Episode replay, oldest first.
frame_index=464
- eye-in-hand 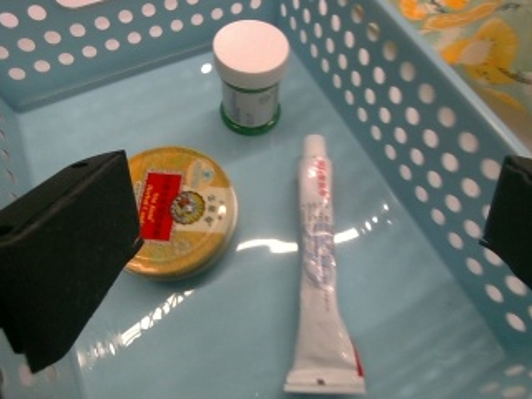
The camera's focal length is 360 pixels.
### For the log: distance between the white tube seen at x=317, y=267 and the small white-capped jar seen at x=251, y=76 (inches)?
4.0 inches

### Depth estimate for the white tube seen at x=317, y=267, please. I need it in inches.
6.8 inches

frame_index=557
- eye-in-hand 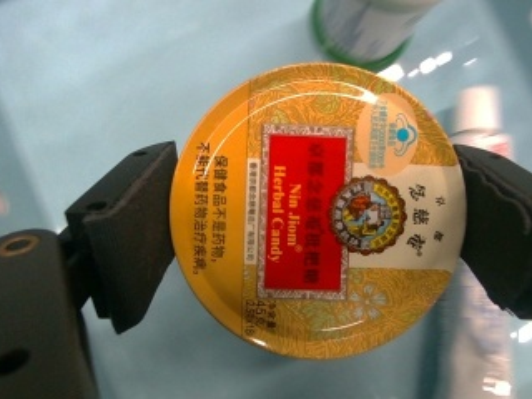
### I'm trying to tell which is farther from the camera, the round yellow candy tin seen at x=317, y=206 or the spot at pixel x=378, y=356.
The spot at pixel x=378, y=356

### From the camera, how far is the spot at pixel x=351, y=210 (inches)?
3.0 inches

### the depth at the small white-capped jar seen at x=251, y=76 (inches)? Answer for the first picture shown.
7.3 inches

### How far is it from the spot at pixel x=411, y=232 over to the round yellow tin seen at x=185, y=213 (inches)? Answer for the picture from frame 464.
4.9 inches

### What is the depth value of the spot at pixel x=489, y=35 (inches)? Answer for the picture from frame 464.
8.9 inches

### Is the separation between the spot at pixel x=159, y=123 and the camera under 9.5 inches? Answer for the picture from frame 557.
Yep

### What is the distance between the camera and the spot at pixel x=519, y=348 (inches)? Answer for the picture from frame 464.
6.3 inches

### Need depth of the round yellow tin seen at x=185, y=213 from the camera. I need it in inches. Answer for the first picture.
7.2 inches

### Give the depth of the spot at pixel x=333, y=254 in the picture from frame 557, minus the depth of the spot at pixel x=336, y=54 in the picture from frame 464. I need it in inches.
-5.5 inches

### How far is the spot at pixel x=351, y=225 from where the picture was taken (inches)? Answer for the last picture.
3.0 inches

